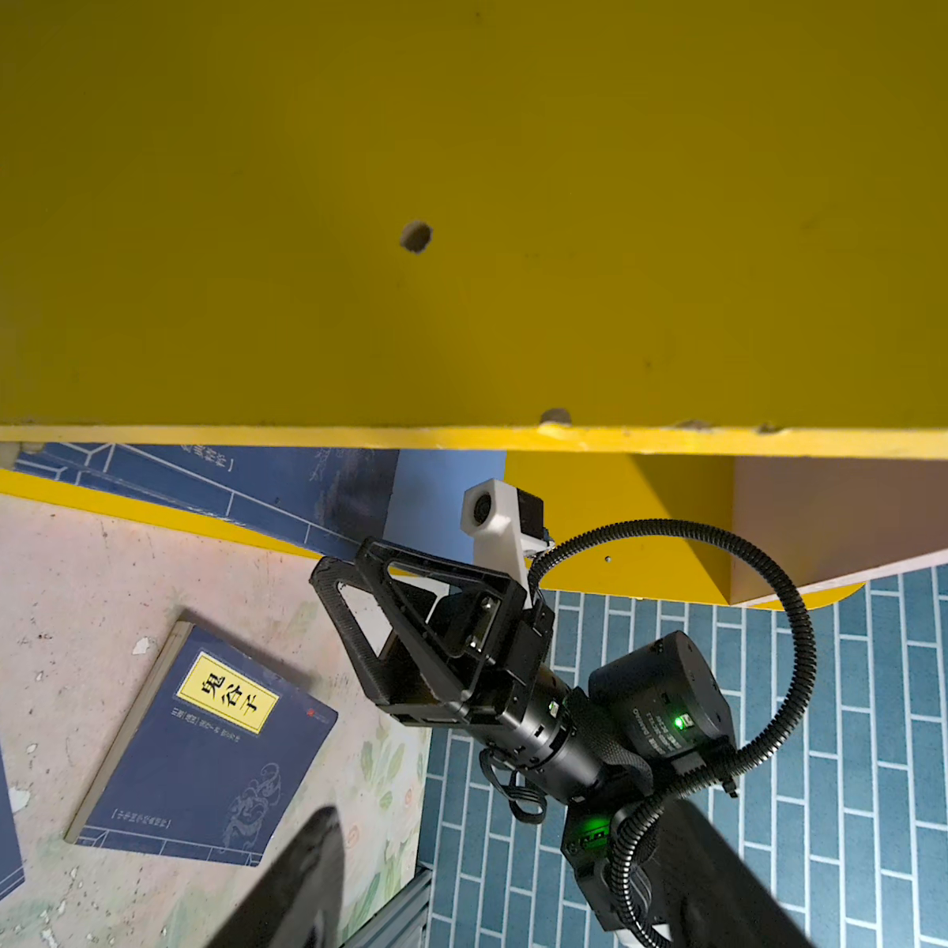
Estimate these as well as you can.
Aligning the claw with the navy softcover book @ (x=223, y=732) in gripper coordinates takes 20.4 cm left and 22.7 cm down.
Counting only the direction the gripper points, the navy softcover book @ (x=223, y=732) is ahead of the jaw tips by 23.3 cm.
